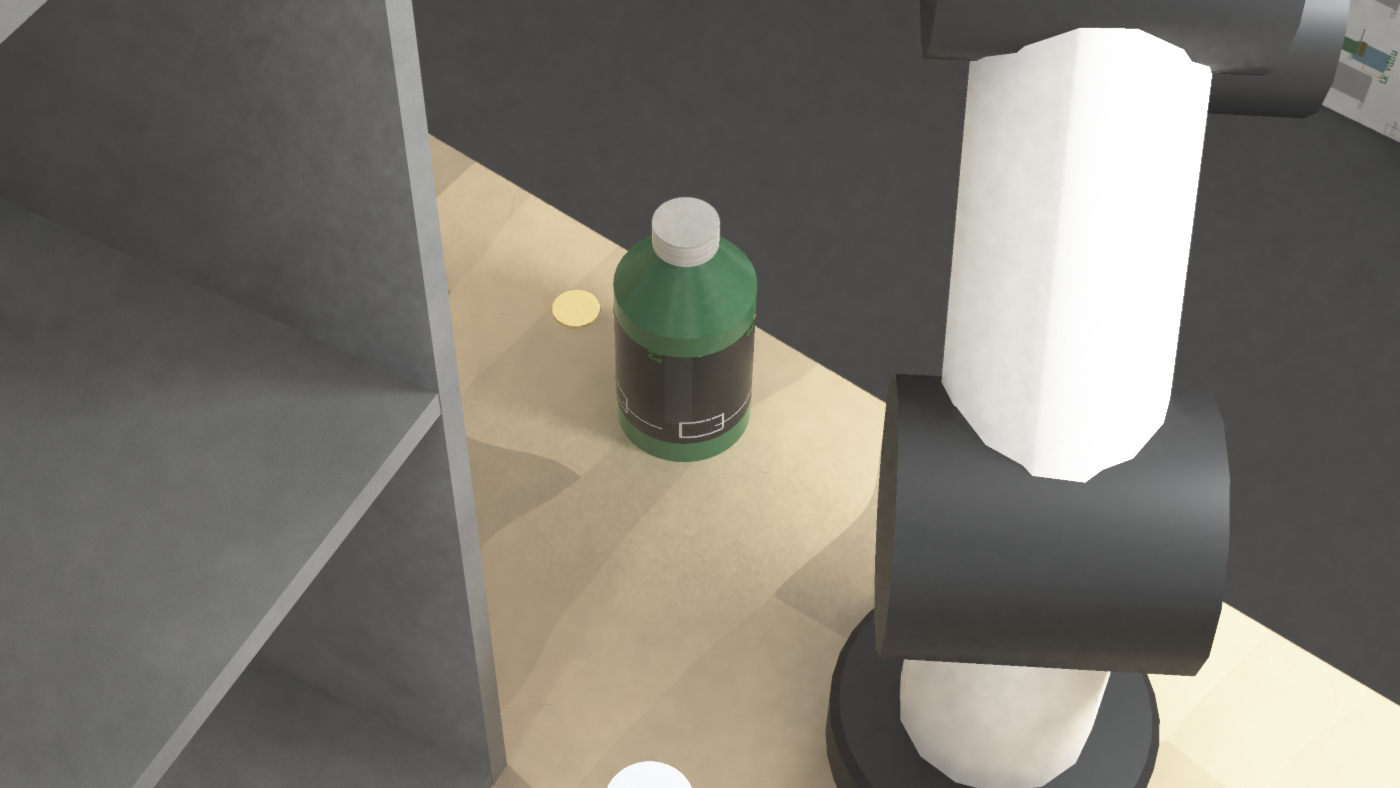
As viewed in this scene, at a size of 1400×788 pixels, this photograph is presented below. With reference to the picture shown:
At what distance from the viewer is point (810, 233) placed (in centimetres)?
201.6

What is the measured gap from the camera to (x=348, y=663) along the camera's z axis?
89.0 cm

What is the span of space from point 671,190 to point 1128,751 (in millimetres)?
1233

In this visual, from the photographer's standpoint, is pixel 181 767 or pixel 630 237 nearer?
pixel 181 767

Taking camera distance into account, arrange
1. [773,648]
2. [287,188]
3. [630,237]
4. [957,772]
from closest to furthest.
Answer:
[287,188], [957,772], [773,648], [630,237]

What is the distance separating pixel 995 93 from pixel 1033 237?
0.165 ft

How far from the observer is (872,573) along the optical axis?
97.8cm

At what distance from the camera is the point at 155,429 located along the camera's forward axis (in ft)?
2.231

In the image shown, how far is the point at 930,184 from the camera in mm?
2058

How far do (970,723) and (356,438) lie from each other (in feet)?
0.959

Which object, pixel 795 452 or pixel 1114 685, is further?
pixel 795 452

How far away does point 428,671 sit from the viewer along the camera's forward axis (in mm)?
855

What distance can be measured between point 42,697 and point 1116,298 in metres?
0.370

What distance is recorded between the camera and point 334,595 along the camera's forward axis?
84.7 cm

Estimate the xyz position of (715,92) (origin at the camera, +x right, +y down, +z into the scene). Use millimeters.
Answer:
(16, -306, 2133)

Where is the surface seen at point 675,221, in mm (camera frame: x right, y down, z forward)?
(-11, -76, 930)

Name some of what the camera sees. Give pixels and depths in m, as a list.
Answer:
- bottle [684, 336]: 0.942 m

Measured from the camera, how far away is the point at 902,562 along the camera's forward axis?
0.739 metres
